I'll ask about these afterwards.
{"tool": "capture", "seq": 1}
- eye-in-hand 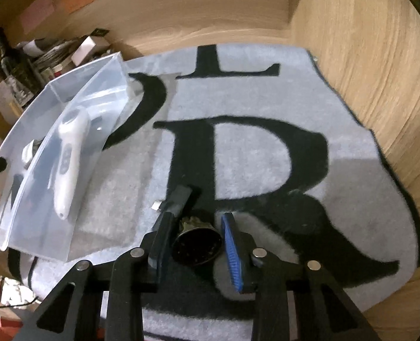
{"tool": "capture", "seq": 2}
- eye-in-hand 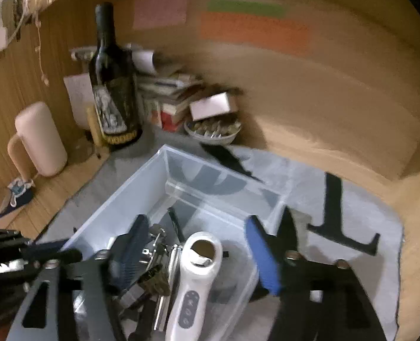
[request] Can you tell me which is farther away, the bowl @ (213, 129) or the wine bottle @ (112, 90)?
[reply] The bowl.
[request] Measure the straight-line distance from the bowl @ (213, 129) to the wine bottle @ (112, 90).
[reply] 185 mm.
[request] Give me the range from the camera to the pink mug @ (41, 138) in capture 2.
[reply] 232 mm.
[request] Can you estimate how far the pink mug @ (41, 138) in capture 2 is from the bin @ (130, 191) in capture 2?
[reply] 246 mm.
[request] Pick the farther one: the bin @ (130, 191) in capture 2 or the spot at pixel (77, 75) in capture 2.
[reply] The spot at pixel (77, 75) in capture 2.
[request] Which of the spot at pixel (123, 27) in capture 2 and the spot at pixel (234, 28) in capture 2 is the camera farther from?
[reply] The spot at pixel (123, 27) in capture 2.
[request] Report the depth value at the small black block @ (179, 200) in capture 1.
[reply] 139 mm.
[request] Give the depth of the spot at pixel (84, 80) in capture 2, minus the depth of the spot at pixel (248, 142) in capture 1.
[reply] 109 mm.
